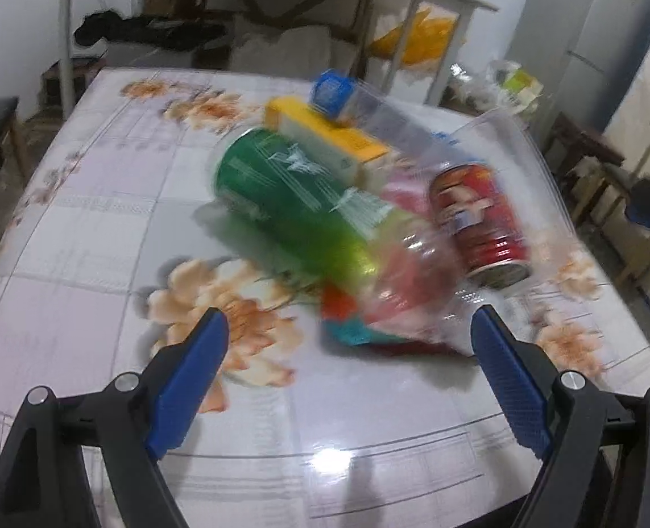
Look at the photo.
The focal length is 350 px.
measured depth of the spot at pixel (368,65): 1521 mm
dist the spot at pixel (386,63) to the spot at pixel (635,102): 1441 mm
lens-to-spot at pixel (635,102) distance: 1182 mm
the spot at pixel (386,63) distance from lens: 1515 mm
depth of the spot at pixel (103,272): 205 mm
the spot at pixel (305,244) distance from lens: 219 mm
